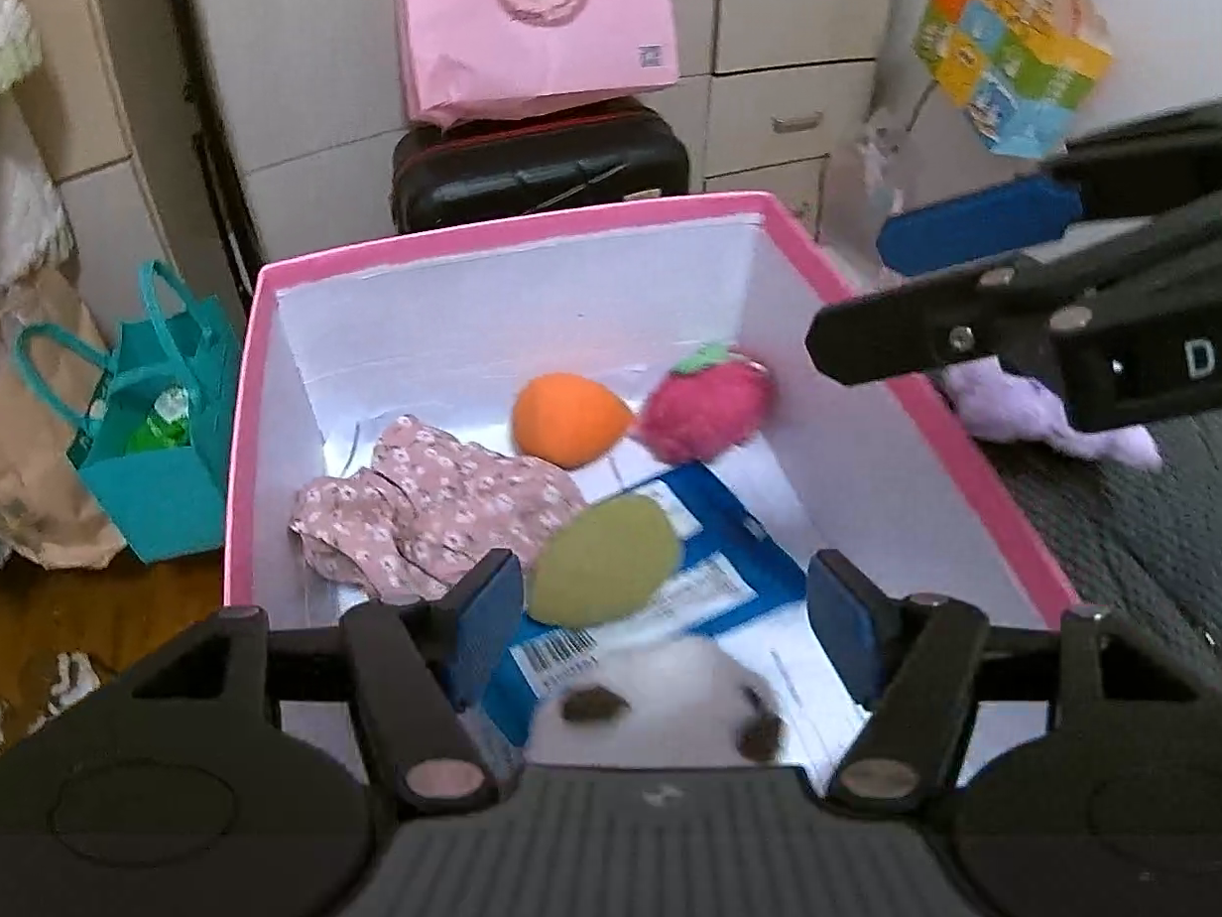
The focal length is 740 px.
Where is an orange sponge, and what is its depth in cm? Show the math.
Location: (569, 418)
Opposite edges: (514, 401), (619, 440)
Span in the image = √((619 − 514)² + (440 − 401)²) = 112 px
True span ≈ 4.8 cm
Depth = focal length × true span ÷ span in the image = 740 × 4.8 ÷ 112 = 31.7 cm
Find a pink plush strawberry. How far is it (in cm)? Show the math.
Location: (714, 414)
Opposite edges: (658, 460), (754, 360)
Span in the image = √((754 − 658)² + (460 − 360)²) = 139 px
True span ≈ 5.9 cm
Depth = focal length × true span ÷ span in the image = 740 × 5.9 ÷ 139 = 31.4 cm
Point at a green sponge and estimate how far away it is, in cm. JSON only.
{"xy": [603, 563], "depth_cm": 24.1}
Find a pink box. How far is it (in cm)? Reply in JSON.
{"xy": [508, 238], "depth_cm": 27.2}
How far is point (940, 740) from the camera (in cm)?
6.6
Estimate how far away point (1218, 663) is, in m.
0.26
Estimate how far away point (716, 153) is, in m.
1.17
